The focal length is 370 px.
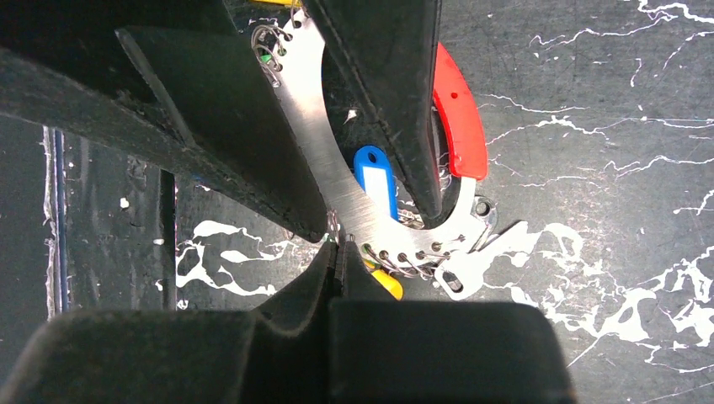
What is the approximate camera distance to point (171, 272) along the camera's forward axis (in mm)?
209

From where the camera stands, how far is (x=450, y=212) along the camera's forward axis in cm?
17.7

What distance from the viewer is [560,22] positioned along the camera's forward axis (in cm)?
17.3

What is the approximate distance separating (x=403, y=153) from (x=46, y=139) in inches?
8.89

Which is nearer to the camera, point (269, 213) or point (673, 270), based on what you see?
point (269, 213)

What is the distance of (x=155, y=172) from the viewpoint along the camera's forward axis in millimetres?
204

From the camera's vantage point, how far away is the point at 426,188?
94 mm

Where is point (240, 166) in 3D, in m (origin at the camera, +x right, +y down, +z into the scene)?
(-0.027, -0.009, 0.085)

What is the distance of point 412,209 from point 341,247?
0.214 feet

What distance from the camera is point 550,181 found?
0.179 meters

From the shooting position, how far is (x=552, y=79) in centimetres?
17.5

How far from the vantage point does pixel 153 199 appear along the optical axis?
20.5 cm

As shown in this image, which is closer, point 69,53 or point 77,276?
point 69,53

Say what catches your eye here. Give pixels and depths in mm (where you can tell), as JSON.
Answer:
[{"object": "yellow tag", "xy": [384, 284]}, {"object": "blue tag", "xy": [376, 181], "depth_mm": 177}]

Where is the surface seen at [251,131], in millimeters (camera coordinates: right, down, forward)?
(-28, -19, 94)

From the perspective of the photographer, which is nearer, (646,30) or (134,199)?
(646,30)

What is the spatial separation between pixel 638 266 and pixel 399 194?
4.84 inches

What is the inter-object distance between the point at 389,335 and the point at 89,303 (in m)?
0.250
